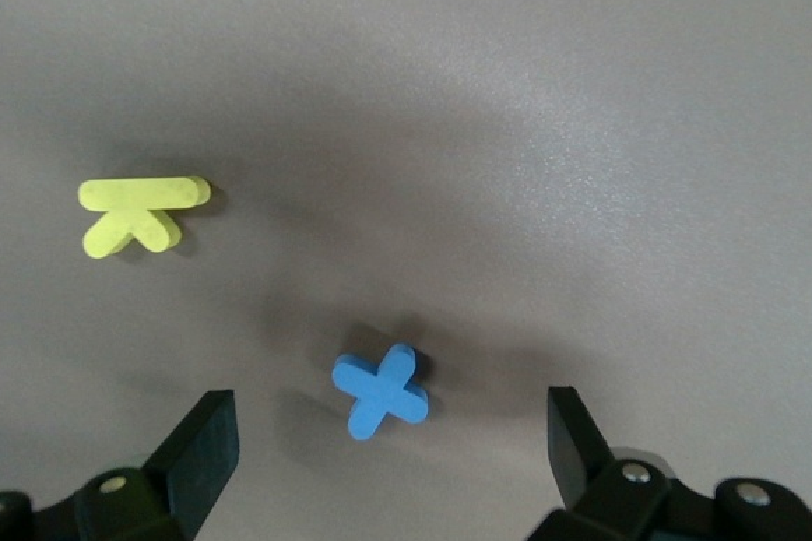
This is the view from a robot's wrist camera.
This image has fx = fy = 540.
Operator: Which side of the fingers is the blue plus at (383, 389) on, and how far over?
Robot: 2 mm left.
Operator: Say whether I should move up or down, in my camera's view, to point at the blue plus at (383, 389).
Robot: Up.
